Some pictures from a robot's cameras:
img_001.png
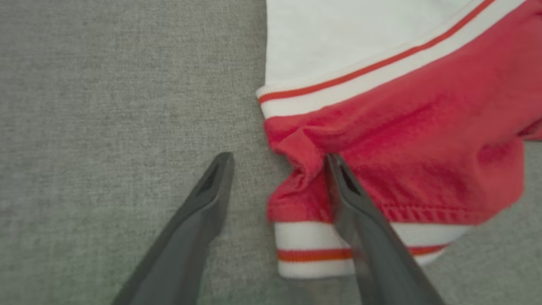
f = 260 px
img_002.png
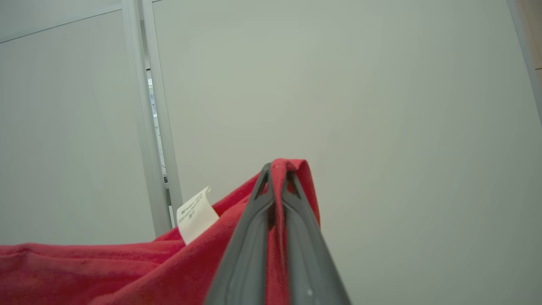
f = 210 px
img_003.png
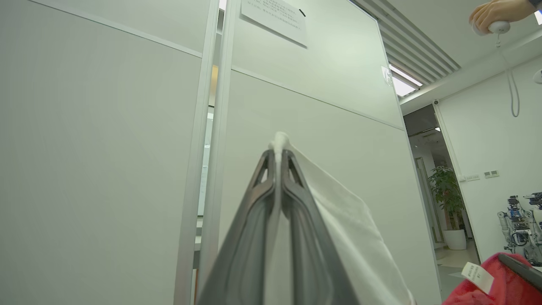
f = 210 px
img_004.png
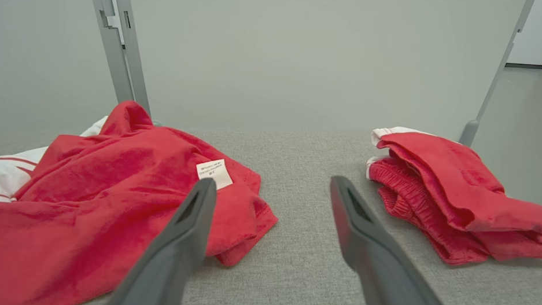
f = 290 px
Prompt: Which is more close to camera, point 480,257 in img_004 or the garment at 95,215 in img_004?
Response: The garment at 95,215 in img_004.

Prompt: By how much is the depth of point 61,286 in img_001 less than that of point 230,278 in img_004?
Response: 135 mm.

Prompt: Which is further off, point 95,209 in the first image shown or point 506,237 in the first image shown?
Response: Point 506,237 in the first image shown.

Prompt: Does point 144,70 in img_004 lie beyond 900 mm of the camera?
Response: No.

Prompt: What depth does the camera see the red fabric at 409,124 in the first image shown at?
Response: 106 mm.

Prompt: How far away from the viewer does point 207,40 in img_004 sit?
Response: 668 mm.

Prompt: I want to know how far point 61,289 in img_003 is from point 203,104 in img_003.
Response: 430 mm.

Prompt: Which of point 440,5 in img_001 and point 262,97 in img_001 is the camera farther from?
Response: Point 440,5 in img_001.

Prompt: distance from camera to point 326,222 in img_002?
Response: 496 mm.

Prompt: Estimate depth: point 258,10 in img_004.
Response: 651 mm.

